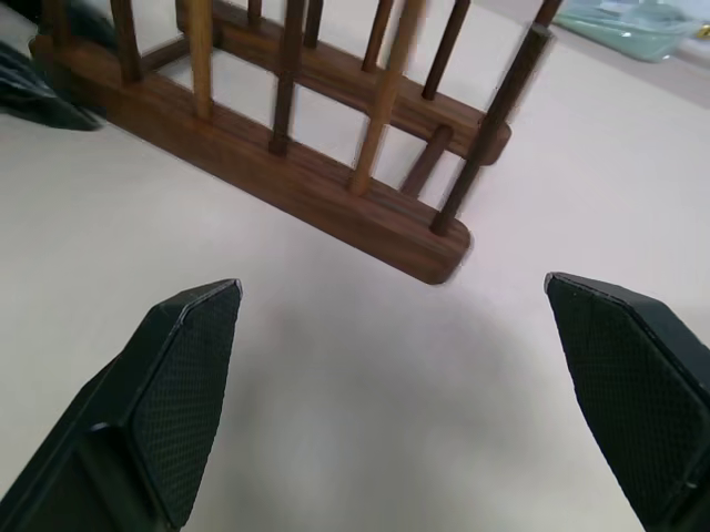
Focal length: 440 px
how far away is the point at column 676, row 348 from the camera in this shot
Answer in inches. 2.5
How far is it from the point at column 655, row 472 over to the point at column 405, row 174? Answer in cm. 18.0
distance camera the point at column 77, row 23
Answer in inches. 8.0
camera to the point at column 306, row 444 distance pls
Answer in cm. 12.6
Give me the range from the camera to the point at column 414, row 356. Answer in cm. 15.4
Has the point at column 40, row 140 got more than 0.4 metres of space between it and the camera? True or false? False
